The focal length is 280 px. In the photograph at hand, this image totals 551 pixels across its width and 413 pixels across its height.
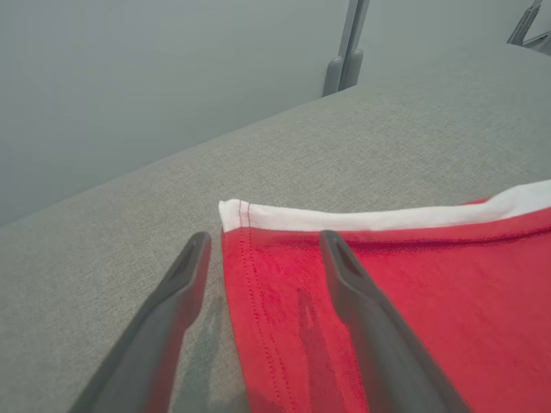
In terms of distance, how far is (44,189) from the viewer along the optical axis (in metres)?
0.43

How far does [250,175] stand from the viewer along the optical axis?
0.750ft

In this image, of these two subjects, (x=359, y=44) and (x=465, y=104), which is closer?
(x=465, y=104)

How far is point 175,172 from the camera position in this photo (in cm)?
23.1

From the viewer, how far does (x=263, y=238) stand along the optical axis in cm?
18.7

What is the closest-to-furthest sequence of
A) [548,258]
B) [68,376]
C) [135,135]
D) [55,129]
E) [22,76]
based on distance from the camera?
1. [68,376]
2. [548,258]
3. [22,76]
4. [55,129]
5. [135,135]

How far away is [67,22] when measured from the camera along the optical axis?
306 mm

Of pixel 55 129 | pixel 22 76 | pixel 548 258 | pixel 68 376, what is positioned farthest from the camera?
pixel 55 129

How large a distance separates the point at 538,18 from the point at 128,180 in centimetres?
134.2

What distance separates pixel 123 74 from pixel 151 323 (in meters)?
0.43

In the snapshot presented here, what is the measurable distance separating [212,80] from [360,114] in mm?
292

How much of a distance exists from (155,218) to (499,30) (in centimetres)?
119.5

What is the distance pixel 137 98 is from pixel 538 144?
0.51 metres

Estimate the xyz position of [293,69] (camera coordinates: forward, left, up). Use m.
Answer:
(0.563, -0.035, 0.276)

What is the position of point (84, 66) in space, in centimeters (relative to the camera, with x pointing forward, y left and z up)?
(35.0, 24.8, 18.2)

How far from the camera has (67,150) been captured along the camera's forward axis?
0.41 m

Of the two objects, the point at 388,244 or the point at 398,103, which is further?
the point at 398,103

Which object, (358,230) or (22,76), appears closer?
(358,230)

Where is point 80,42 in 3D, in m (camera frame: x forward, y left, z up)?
(0.328, 0.239, 0.201)

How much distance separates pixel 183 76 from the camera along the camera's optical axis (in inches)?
17.30

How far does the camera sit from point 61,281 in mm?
167

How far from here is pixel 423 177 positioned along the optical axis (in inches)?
9.22

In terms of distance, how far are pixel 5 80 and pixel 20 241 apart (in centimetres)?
25.2
